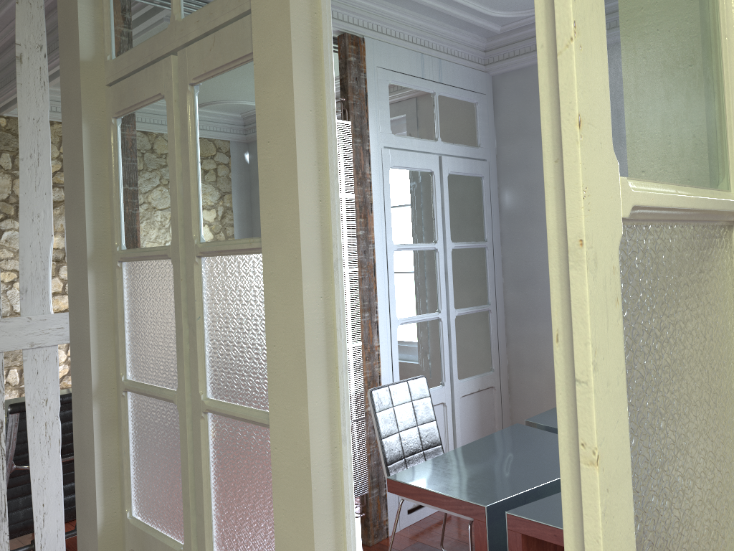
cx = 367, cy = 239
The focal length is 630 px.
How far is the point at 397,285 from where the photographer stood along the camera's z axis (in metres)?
3.69

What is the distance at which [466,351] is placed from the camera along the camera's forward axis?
4.13 meters

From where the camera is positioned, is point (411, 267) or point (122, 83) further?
point (411, 267)

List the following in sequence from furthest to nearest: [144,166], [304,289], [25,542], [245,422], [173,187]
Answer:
[25,542], [144,166], [173,187], [245,422], [304,289]

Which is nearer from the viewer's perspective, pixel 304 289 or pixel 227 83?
pixel 304 289

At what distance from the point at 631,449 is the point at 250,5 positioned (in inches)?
54.2

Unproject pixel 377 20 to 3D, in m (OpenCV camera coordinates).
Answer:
(0.06, -1.26, 3.64)

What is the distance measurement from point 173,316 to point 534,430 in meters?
1.99

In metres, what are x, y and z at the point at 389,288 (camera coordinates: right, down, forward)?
(0.13, 0.27, 3.62)

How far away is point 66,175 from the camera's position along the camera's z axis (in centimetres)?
221

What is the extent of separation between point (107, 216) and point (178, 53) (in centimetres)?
66

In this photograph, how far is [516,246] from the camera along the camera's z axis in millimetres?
4376

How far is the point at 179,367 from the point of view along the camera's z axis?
1.84 meters

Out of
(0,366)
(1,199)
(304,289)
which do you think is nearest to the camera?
(304,289)

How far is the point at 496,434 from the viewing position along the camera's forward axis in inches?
122

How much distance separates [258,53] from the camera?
141 cm

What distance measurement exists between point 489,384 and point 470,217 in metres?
1.13

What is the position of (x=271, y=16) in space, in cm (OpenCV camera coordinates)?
(-21, -48, 137)

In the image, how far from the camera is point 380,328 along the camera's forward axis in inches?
140

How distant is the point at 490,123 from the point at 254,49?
325 centimetres

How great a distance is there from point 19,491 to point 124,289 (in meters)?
1.26

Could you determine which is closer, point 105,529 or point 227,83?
point 227,83

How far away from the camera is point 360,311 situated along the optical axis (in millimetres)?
3435
